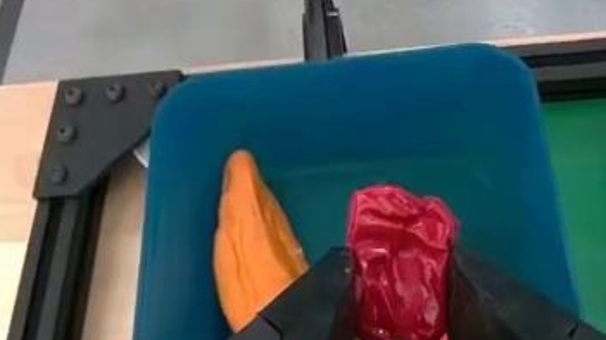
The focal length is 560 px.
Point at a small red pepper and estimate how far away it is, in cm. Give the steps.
Pixel: (404, 226)
Edge pixels: (357, 263), (448, 274)
Size in the image = sqrt((448 - 357)^2 + (274 - 263)^2) = 92 px
Actual size: about 1.6 cm
Depth = focal length * actual size / size in the image = 560 * 1.6 / 92 = 9.7 cm
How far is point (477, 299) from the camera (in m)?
0.083
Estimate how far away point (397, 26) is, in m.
1.241
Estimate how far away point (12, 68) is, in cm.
135.0
